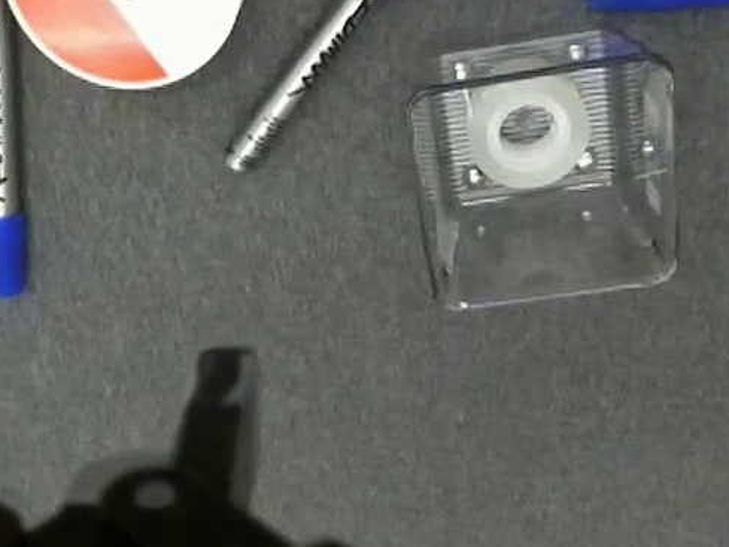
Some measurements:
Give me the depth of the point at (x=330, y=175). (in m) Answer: 0.533
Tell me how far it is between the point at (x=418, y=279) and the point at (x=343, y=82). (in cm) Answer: 11.3
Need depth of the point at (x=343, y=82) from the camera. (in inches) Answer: 20.0
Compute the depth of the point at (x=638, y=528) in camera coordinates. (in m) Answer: 0.647
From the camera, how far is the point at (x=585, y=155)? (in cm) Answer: 50.1
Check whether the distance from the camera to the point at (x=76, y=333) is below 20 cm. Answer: no
